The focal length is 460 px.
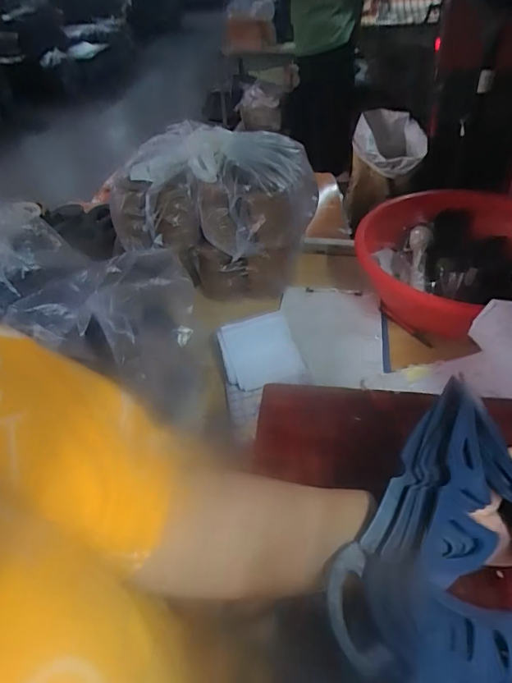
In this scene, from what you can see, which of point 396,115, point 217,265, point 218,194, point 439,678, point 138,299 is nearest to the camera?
point 439,678

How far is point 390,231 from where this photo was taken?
1.039 m

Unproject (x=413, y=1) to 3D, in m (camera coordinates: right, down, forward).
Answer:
(0.676, -1.462, 1.965)

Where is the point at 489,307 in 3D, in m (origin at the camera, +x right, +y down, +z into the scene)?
(0.352, -0.051, 0.688)

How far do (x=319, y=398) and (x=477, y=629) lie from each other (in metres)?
0.249

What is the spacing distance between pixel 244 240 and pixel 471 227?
0.497 meters

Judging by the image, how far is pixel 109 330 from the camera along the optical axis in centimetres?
59.9

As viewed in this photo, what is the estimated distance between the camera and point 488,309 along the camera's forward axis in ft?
2.263

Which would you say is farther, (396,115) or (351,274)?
(396,115)

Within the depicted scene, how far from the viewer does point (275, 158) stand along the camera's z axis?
87.7cm

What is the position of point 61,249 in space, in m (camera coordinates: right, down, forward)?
(-0.361, -0.170, 0.847)

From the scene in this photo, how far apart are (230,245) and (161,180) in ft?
0.608

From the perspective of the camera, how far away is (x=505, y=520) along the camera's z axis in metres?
0.324

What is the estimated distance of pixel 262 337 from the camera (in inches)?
31.05

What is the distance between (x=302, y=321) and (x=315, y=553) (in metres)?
0.633

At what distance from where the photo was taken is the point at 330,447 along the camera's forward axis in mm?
428

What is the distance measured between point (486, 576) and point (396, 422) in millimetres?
147

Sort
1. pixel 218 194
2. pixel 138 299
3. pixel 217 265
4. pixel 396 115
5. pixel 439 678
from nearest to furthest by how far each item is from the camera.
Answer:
pixel 439 678, pixel 138 299, pixel 218 194, pixel 217 265, pixel 396 115

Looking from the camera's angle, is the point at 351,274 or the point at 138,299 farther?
the point at 351,274

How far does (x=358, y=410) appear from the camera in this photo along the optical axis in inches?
18.53

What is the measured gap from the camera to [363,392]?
493 millimetres

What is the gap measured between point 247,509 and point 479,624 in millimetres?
154

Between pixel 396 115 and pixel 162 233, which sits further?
pixel 396 115
